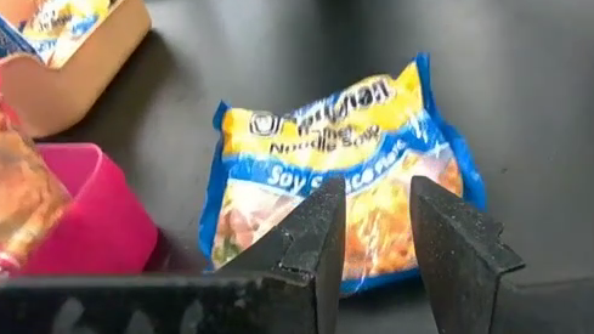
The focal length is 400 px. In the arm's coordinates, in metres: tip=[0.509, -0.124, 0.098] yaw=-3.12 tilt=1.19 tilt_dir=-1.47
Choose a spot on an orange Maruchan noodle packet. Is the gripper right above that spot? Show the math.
Orange Maruchan noodle packet: at (7, 193)
Spot straight below the gripper: (408, 320)
Error right in the image ≈ -0.143 m
Error up in the image ≈ 0.025 m
Image right, in the arm's axes = (cos(yaw), sin(yaw)) = (cos(-3.12), sin(-3.12)) = (-1.000, -0.022)
Image up, in the arm's axes = (-sin(yaw), cos(yaw)) = (0.022, -1.000)
Move = error right × image right + error up × image up = -0.143 × (-1.000, -0.022) + 0.025 × (0.022, -1.000) = (0.144, -0.022) m
Goal = tip + move = (0.509, -0.124) + (0.144, -0.022) = (0.653, -0.146) m
Distance to move = √(0.144² + (-0.022)²) = 0.146 m
Lined up (within 0.02 m)? 0.146 ≥ 0.02, so no
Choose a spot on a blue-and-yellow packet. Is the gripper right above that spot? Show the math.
Blue-and-yellow packet: at (372, 136)
Spot straight below the gripper: (408, 320)
Error right in the image ≈ -0.005 m
Error up in the image ≈ 0.076 m
Image right, in the arm's axes = (cos(yaw), sin(yaw)) = (cos(-3.12), sin(-3.12)) = (-1.000, -0.022)
Image up, in the arm's axes = (-sin(yaw), cos(yaw)) = (0.022, -1.000)
Move = error right × image right + error up × image up = -0.005 × (-1.000, -0.022) + 0.076 × (0.022, -1.000) = (0.007, -0.076) m
Goal = tip + move = (0.509, -0.124) + (0.007, -0.076) = (0.516, -0.200) m
Distance to move = √(0.007² + (-0.076)²) = 0.076 m
Lined up (within 0.02 m)? 0.076 ≥ 0.02, so no
